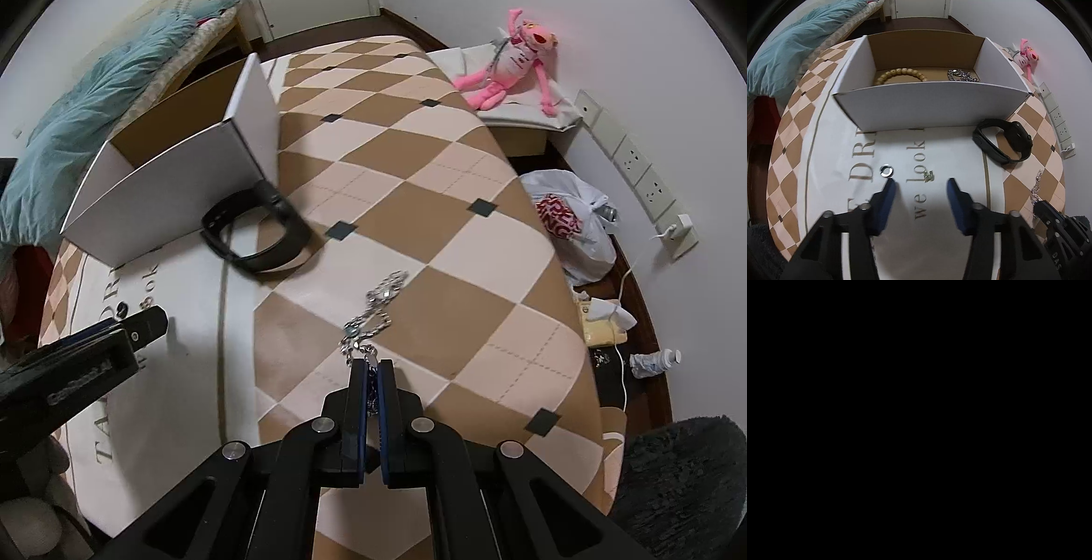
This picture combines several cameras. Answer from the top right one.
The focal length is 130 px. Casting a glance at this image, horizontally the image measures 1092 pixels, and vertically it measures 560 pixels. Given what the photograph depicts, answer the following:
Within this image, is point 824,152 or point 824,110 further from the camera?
point 824,110

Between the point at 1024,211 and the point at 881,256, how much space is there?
17.7 centimetres

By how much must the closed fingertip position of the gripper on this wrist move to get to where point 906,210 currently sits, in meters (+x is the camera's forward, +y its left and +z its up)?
(-0.011, 0.013, -0.029)

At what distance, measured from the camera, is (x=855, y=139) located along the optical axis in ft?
0.473

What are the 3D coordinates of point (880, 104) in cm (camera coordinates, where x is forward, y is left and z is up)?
(10.2, 3.3, 3.5)

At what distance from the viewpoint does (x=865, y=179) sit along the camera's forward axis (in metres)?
0.129

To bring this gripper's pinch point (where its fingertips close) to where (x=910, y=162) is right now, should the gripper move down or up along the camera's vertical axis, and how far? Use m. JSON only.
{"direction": "up", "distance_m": 0.018}

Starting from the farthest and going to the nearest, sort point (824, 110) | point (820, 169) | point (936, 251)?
point (824, 110)
point (820, 169)
point (936, 251)

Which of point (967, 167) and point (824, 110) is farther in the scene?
point (824, 110)

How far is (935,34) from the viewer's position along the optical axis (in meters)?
0.133

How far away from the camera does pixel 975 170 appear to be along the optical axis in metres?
0.135

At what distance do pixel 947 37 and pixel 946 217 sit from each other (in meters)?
0.227

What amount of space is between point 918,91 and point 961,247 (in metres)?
0.154

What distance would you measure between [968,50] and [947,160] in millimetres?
172

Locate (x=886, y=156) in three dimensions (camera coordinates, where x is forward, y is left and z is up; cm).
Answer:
(13.8, 3.6, -1.0)

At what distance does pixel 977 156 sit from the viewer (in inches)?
5.52

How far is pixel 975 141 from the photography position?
0.144 metres

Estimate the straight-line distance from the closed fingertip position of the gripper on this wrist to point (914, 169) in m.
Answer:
0.013

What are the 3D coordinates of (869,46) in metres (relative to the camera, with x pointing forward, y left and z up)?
(0.137, 0.071, 0.141)

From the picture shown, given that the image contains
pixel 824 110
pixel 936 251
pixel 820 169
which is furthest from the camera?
pixel 824 110

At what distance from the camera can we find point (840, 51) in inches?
8.96

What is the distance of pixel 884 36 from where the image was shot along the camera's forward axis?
0.129 metres

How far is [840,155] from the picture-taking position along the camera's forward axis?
0.448ft

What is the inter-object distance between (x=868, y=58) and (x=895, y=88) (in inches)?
4.33

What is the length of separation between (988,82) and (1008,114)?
0.219 ft

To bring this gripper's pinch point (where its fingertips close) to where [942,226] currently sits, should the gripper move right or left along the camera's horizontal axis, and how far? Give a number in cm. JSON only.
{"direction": "right", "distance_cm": 2.2}

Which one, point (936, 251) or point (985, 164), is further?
point (985, 164)
